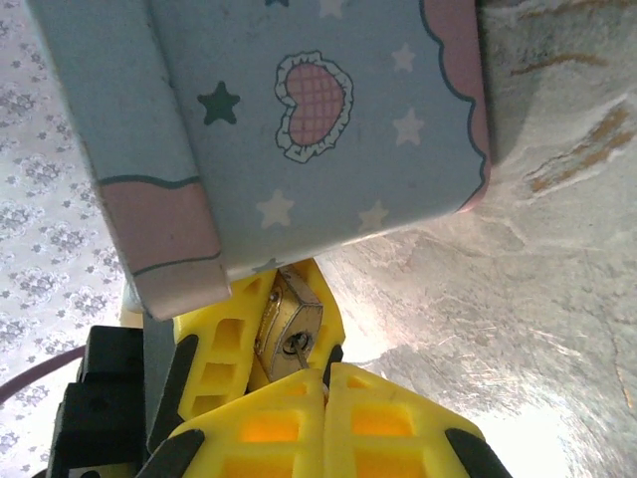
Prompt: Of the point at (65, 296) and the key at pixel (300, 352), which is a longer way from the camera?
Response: the point at (65, 296)

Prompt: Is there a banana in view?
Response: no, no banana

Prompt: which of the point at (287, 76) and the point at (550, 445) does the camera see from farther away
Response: the point at (550, 445)

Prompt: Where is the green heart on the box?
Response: The heart on the box is pink, not green.

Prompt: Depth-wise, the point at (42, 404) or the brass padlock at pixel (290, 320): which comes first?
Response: the brass padlock at pixel (290, 320)

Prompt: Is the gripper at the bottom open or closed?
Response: closed, or nearly so

